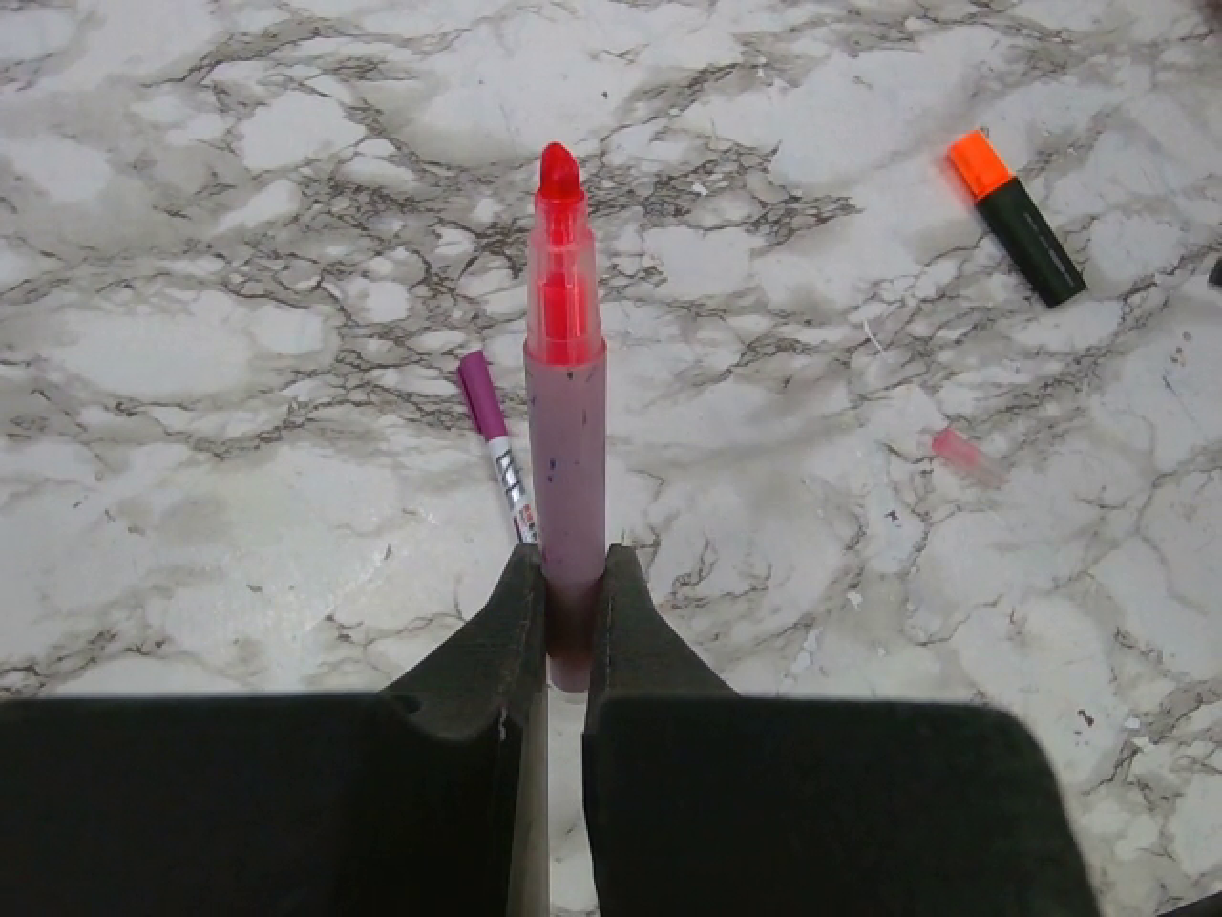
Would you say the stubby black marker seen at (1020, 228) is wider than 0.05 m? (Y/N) N
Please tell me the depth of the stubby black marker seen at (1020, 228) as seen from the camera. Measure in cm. approximately 40.9 cm
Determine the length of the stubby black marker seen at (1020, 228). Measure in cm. approximately 10.7 cm
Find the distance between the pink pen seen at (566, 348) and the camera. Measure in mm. approximately 95 mm
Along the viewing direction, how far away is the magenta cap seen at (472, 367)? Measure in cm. approximately 34.1 cm
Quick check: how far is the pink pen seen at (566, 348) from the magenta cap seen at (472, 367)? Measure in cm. approximately 25.5 cm
